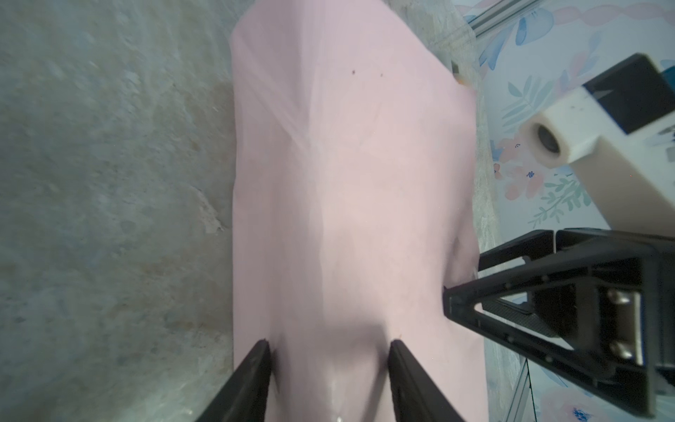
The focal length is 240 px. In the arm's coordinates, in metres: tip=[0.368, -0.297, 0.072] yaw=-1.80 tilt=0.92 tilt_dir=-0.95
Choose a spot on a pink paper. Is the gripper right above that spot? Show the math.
Pink paper: pixel (354, 236)
Going straight down, the gripper lands at: (330, 353)
Gap right in the picture ≈ -0.004 m
Gap up in the picture ≈ 0.042 m
Picture right, in the arm's axes = (cos(yaw), sin(yaw)) = (cos(-1.80), sin(-1.80)) = (-0.227, -0.974)
Picture up, in the arm's axes = (-sin(yaw), cos(yaw)) = (0.974, -0.227)
Move = gap right · picture right + gap up · picture up = -0.004 · (-0.227, -0.974) + 0.042 · (0.974, -0.227) = (0.042, -0.006) m
New position = tip + move = (0.368, -0.297) + (0.042, -0.006) = (0.410, -0.303) m
Length of the move = √(0.042² + (-0.006)²) = 0.042 m
Lined up (within 0.02 m)? 0.042 ≥ 0.02, so no
